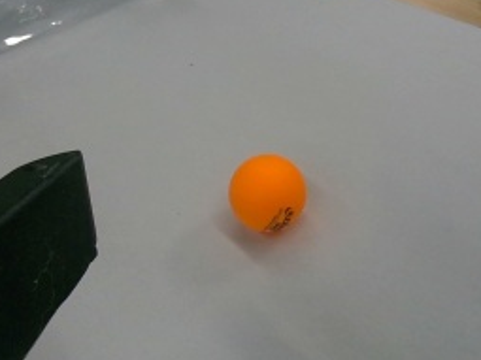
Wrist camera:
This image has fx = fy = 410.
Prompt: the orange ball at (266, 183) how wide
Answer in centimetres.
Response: approx. 3.8 cm

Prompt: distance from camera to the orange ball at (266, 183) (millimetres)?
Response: approx. 199 mm

